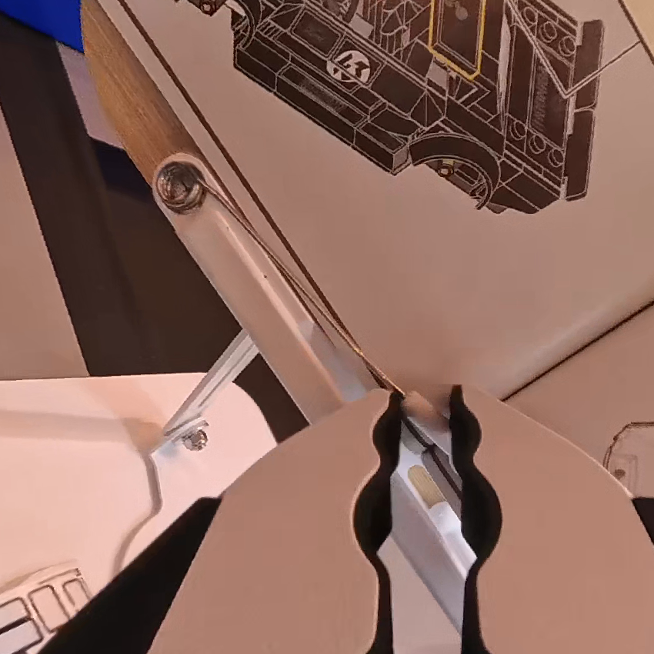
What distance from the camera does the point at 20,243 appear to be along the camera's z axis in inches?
13.25

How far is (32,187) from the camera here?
14.40 inches

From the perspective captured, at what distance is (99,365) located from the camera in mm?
321

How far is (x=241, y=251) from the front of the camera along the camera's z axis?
14.8 cm

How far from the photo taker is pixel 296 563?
8.1 cm

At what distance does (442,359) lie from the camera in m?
0.135
